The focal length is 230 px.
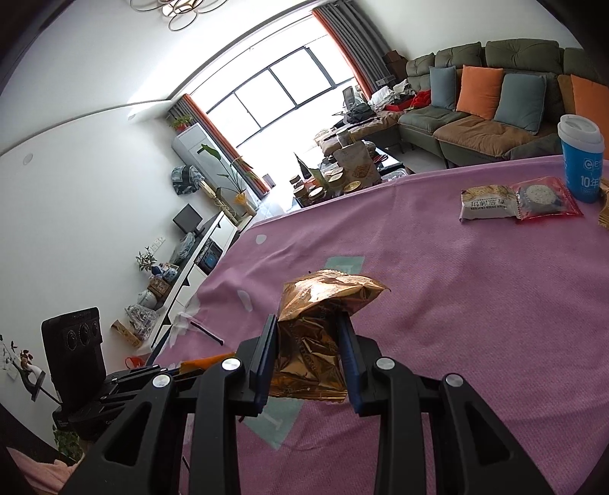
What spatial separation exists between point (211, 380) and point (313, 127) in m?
4.86

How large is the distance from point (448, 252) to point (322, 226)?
17.5 centimetres

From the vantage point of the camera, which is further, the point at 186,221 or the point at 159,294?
the point at 186,221

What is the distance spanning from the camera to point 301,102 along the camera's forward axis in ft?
12.64

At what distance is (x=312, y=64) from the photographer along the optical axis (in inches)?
129.78

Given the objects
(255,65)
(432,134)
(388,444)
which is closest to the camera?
(388,444)

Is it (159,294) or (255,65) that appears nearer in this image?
(159,294)

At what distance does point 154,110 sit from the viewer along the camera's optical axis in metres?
2.33

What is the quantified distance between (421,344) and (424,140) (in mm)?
1822

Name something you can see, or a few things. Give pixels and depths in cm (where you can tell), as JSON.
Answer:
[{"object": "red cookie packet", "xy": [544, 198]}, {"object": "blue paper cup", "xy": [582, 167]}, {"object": "crumpled gold snack wrapper", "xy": [316, 335], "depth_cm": 11.1}, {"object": "white snack packet", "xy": [487, 203], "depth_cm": 15.7}]

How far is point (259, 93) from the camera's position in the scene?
368.1 centimetres

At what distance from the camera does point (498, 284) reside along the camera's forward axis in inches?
4.85

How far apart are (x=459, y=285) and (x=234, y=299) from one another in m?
0.26

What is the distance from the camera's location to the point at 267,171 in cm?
408.3

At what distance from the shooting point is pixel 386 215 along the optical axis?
0.25 metres

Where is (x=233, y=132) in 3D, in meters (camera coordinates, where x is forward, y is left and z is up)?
(4.124, 1.508, 2.706)

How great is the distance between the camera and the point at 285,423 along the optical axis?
14.3cm

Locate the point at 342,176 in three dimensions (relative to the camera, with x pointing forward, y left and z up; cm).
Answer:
(91.3, -14.9, 35.8)
